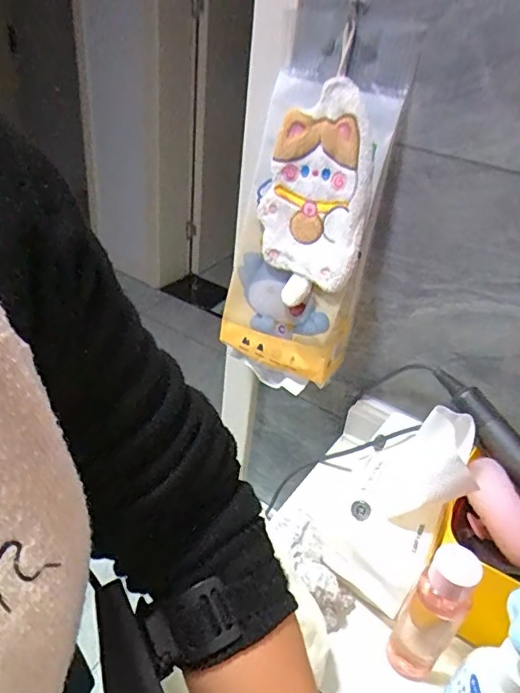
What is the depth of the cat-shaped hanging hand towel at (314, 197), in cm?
61.3
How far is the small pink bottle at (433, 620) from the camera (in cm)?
47.4
